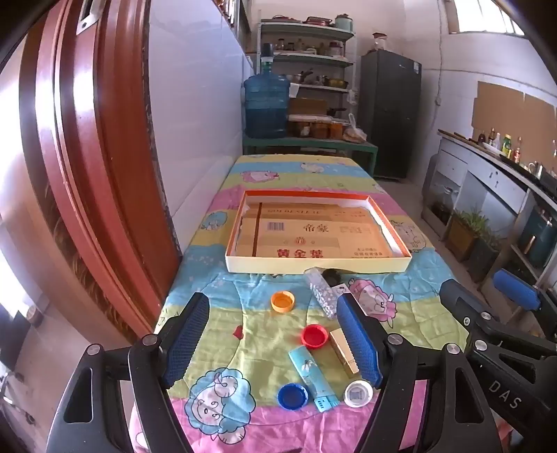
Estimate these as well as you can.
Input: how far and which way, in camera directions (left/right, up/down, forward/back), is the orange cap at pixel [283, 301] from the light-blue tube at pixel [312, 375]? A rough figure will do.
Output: left: 1 inch, up: 2 inches, forward: 3 inches
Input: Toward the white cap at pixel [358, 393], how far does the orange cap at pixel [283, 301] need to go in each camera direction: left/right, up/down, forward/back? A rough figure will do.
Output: right: 3 inches, down: 3 inches, back: 4 inches
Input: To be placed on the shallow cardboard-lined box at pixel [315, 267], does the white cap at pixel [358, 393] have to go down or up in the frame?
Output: up
